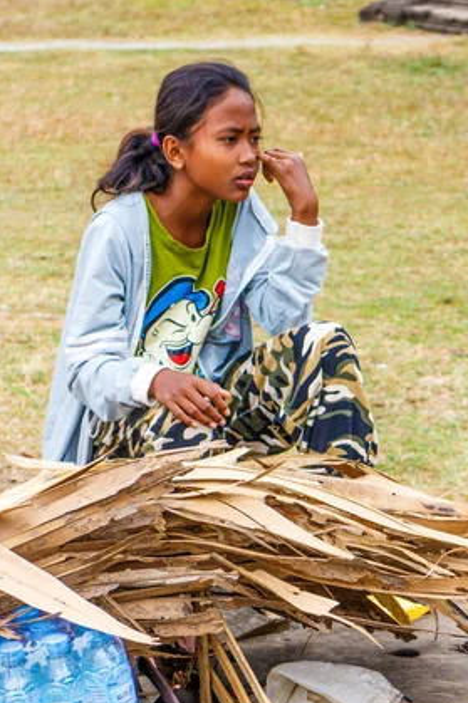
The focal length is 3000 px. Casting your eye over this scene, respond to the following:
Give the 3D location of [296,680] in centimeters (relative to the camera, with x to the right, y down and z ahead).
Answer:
(11, 60, 546)

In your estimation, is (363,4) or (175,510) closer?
(175,510)

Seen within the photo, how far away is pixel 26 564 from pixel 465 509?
113cm

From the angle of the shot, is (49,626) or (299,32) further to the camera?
(299,32)

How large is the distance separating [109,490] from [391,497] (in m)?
0.77

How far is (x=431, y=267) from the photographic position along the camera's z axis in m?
13.0

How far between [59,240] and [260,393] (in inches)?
297

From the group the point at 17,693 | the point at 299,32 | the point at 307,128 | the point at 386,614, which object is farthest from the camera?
the point at 299,32

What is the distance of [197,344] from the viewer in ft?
22.0

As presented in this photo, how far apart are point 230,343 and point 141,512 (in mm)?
1856

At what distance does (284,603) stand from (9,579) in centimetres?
80

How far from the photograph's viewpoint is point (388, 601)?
5712 mm

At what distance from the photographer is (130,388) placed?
19.7 ft

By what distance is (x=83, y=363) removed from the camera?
624 centimetres

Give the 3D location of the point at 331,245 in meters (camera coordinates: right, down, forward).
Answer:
(0.45, -0.48, 13.72)

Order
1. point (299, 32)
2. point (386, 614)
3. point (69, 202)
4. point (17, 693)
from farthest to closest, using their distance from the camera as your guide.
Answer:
point (299, 32)
point (69, 202)
point (386, 614)
point (17, 693)

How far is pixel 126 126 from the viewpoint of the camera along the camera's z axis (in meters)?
19.0

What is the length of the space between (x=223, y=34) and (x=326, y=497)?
69.6 ft

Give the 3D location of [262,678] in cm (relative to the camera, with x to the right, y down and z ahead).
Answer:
(6, 64, 586)

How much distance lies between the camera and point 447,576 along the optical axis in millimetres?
5474

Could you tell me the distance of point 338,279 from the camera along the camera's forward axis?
496 inches

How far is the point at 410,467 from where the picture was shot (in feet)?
28.6

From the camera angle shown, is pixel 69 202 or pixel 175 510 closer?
pixel 175 510
